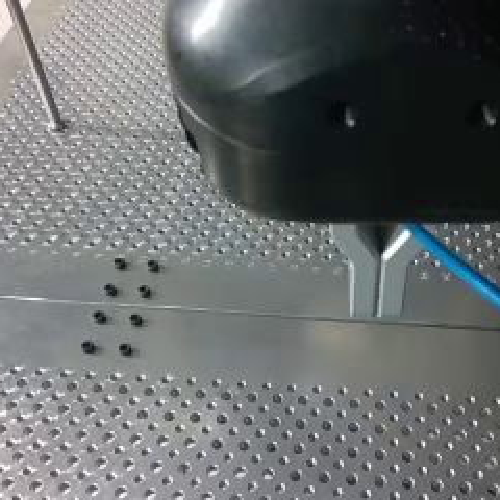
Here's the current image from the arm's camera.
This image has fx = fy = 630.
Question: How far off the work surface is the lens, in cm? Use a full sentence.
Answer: The lens's height over the work surface is 43.9 centimeters.

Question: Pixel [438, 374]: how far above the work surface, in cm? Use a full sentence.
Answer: Relative to the work surface, the height of pixel [438, 374] is 0.0 centimeters.

